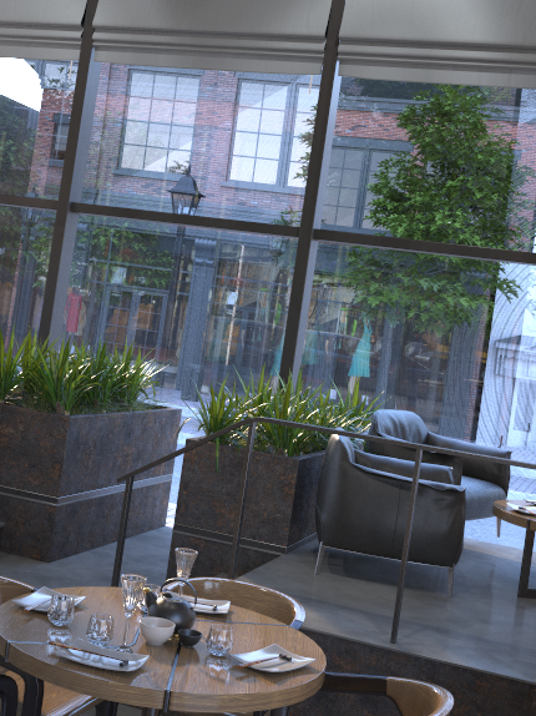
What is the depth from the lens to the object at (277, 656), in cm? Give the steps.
Edge pixels: (231, 659), (314, 659)
True size across the line of sight ≈ 26.1 cm
Size in pixels = 314 − 231 = 83 px
Focal length ≈ 1110 px
Depth = focal length × true size / size in pixels = 1110 × 26.1 / 83 = 349.0 cm
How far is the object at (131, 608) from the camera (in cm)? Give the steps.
Edge pixels: (131, 573), (131, 647)
True size across the line of sight ≈ 22.5 cm
Size in pixels = 647 − 573 = 74 px
Depth = focal length × true size / size in pixels = 1110 × 22.5 / 74 = 337.5 cm
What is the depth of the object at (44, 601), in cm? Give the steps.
Edge pixels: (13, 600), (85, 596)
True size across the line of sight ≈ 24.5 cm
Size in pixels = √((85 − 13)² + (600 − 596)²) = 72 px
Depth = focal length × true size / size in pixels = 1110 × 24.5 / 72 = 377.7 cm
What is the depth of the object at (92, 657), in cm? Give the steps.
Edge pixels: (49, 653), (145, 663)
True size across the line of sight ≈ 28.6 cm
Size in pixels = √((145 − 49)² + (663 − 653)²) = 97 px
Depth = focal length × true size / size in pixels = 1110 × 28.6 / 97 = 327.3 cm
